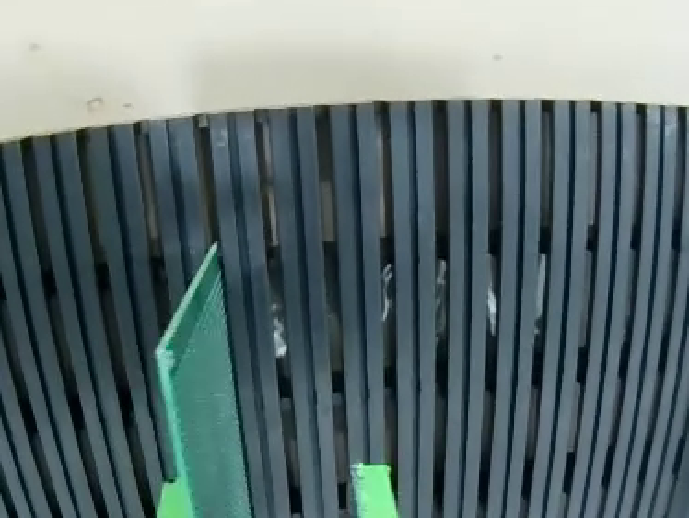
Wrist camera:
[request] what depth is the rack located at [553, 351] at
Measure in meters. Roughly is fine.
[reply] Around 0.20m.
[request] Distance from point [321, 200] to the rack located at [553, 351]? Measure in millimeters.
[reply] Around 88mm.
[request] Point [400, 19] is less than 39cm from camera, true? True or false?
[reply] True.
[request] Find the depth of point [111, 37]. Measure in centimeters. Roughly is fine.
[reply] Around 18cm.
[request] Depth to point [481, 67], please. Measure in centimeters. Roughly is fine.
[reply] Around 20cm.
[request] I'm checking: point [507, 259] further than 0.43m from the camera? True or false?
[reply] False.
